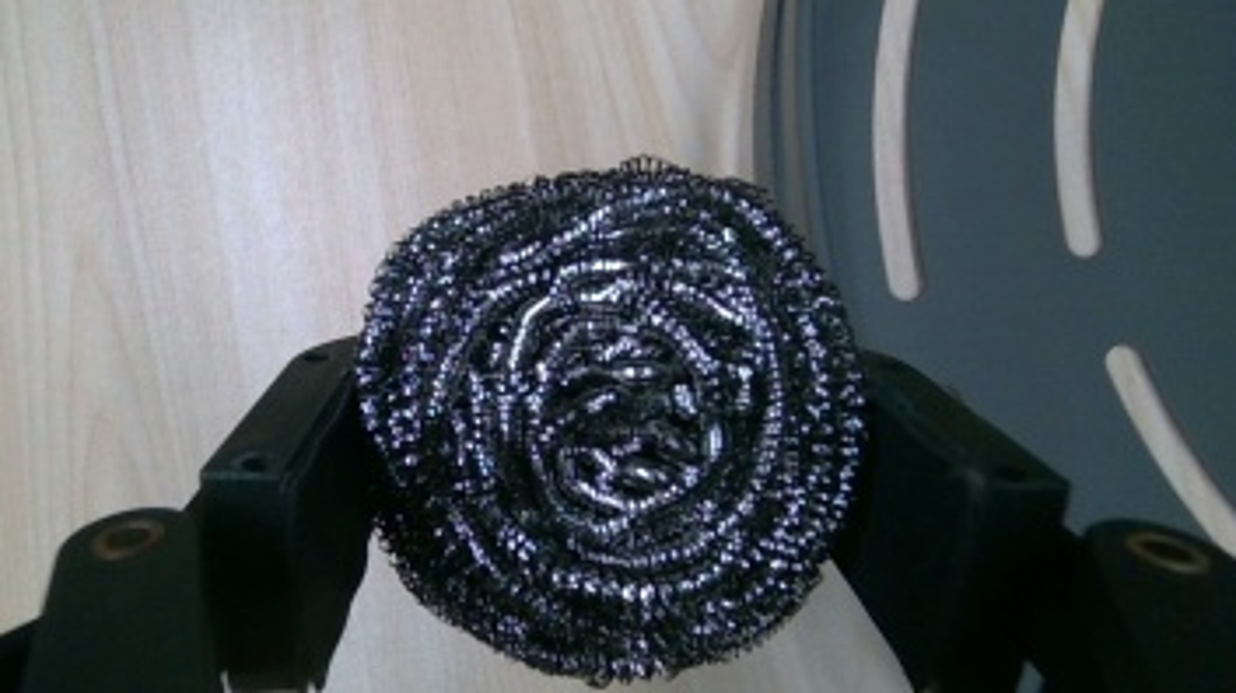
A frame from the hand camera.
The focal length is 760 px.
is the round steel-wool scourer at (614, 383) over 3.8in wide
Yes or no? no
